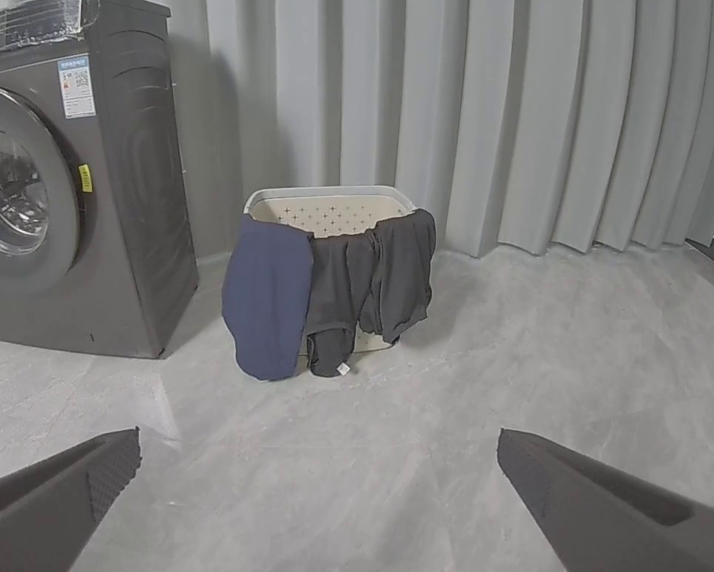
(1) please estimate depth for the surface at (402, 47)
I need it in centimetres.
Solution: around 105.0cm
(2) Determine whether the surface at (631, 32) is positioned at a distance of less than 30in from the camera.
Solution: no
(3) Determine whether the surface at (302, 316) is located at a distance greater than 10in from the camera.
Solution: yes
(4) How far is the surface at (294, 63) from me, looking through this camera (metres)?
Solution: around 1.027m
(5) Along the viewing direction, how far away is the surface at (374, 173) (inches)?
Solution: around 46.5in
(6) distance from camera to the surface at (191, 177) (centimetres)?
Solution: around 113.7cm
